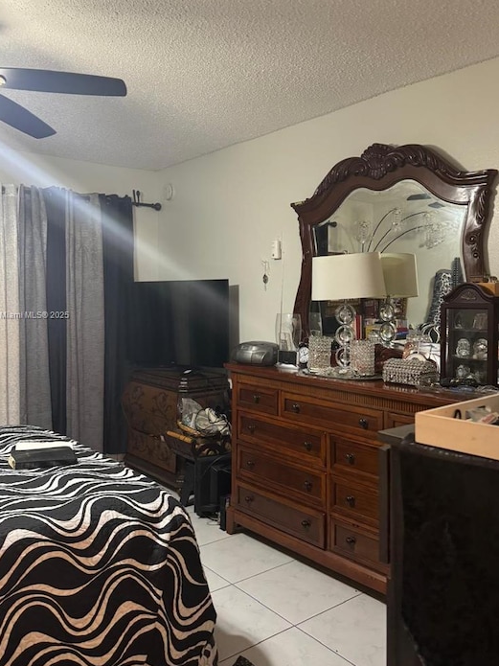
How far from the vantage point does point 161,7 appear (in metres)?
2.13

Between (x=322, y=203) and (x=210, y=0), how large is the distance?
4.82 feet

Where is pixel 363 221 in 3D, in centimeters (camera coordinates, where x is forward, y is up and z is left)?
(314, 60, -62)

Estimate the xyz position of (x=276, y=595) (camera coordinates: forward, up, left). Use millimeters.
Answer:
(2750, -1222, -125)

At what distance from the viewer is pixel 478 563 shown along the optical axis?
3.47 ft

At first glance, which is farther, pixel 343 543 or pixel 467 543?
pixel 343 543

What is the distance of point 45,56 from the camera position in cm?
256

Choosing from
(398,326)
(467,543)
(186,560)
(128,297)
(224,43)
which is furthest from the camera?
(128,297)

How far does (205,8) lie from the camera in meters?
2.13

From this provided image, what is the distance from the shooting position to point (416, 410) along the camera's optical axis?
241 centimetres

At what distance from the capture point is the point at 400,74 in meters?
2.77

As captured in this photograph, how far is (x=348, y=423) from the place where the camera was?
2.72 metres

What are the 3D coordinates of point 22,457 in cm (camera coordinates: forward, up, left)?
(237, -50, 92)

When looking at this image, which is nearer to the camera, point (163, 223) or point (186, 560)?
point (186, 560)

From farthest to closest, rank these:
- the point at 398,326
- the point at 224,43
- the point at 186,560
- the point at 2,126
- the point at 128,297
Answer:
the point at 128,297 → the point at 2,126 → the point at 398,326 → the point at 224,43 → the point at 186,560

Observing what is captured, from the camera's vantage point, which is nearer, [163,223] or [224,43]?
[224,43]

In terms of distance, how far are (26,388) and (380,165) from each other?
9.73 feet

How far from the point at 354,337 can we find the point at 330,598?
1.28m

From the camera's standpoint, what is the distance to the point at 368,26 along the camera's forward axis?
2276mm

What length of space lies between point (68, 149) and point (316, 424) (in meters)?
2.77

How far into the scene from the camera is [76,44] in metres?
2.45

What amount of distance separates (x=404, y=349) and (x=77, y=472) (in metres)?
1.64

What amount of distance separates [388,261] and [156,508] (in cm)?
172
